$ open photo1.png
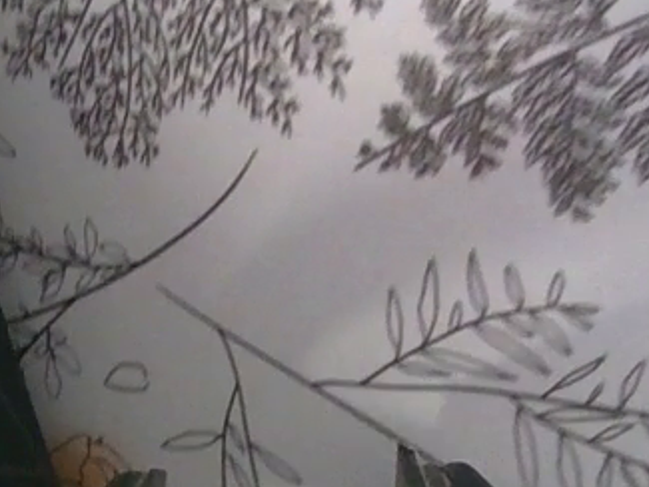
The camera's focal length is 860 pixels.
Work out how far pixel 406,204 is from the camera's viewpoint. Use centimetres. 9.8 cm from the camera.
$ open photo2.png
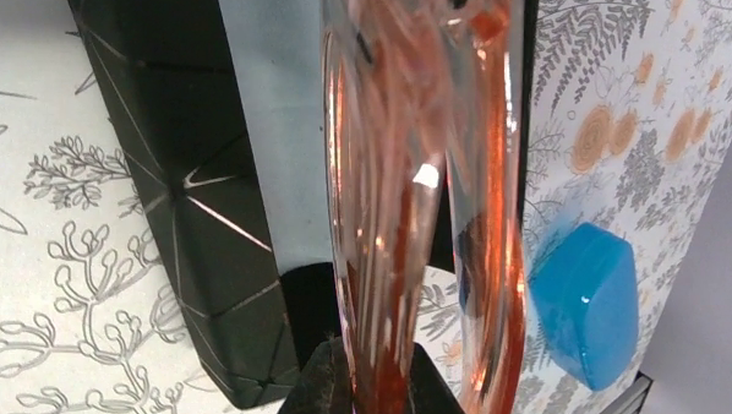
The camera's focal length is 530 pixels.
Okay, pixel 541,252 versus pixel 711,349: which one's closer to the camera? Pixel 541,252 is nearer the lens.
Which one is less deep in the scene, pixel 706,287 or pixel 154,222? Pixel 154,222, by the look of it.
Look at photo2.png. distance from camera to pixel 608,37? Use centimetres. Depth: 26.5 cm.
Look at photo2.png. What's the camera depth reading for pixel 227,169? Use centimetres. Pixel 227,169 sits about 11.3 cm away.
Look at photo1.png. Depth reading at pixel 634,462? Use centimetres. 9.2 cm or so.
